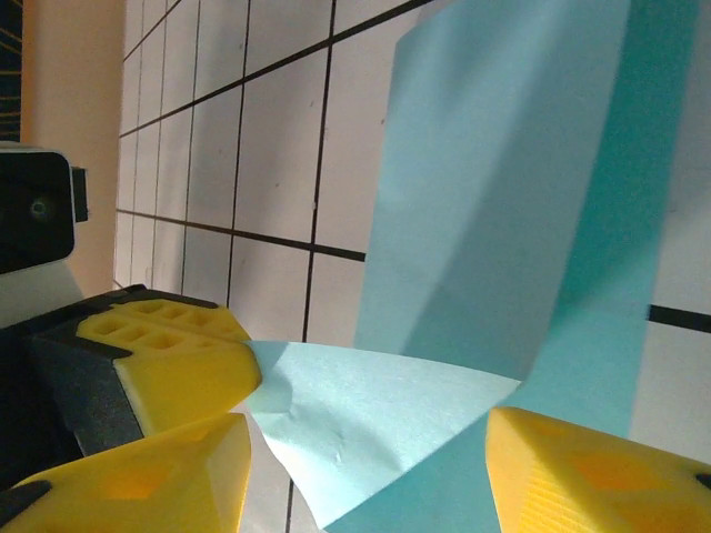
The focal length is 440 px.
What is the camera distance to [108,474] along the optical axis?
2.70 inches

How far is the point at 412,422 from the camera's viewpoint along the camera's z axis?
11.8 cm

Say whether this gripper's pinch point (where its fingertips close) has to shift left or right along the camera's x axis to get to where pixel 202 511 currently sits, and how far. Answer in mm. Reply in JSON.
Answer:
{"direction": "left", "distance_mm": 26}

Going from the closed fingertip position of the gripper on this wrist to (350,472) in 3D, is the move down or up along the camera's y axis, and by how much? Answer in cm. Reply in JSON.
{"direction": "down", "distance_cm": 2.8}

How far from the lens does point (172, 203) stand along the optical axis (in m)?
0.405

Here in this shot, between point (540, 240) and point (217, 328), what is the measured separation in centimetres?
10.9

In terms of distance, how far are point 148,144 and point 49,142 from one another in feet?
0.785

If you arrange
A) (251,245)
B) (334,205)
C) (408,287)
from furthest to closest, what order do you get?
(251,245) > (334,205) > (408,287)

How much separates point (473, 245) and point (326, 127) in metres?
0.106

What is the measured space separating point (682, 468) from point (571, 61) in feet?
0.341

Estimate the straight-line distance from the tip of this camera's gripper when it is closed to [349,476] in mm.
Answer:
54

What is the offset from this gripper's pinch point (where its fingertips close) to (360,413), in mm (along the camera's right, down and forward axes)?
(-1, 7, 33)

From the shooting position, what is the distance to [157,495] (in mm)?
61

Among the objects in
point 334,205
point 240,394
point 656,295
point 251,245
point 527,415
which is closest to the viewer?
point 527,415

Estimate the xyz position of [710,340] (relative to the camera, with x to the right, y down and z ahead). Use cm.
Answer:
(7.8, 1.5, 9.6)

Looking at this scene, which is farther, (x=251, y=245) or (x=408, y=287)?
(x=251, y=245)

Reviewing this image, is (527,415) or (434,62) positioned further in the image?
(434,62)

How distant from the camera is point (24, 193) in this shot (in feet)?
0.497

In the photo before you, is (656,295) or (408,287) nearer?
(656,295)

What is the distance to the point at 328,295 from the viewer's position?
20.9cm

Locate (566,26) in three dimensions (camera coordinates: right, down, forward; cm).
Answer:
(5.9, -6.8, 12.1)

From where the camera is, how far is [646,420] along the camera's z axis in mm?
105

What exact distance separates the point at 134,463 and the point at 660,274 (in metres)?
0.117

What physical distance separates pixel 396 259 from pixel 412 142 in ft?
0.148

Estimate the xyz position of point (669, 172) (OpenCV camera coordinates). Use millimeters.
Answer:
(74, -23, 102)

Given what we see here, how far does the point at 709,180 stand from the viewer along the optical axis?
96mm

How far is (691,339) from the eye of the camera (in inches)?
3.87
